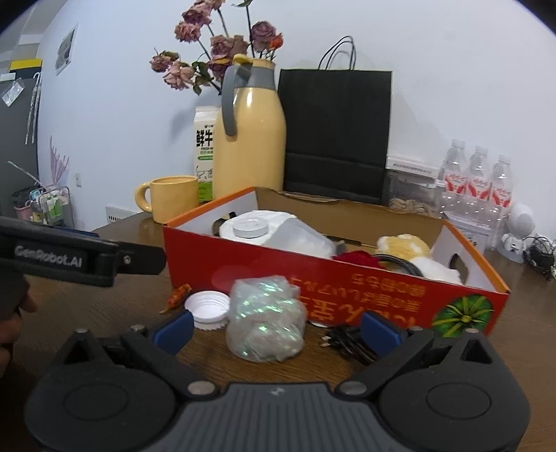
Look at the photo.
Find which of the spot at pixel column 386, row 413 and the spot at pixel column 131, row 190 lies farther from the camera.
=> The spot at pixel column 131, row 190, it's more distant.
the camera and the spot at pixel column 241, row 152 less than 0.2 metres apart?
=> no
distance from camera to the spot at pixel column 371, row 264?
=> 0.197 metres or so.
distance camera the spot at pixel column 255, row 126
=> About 0.401 metres.
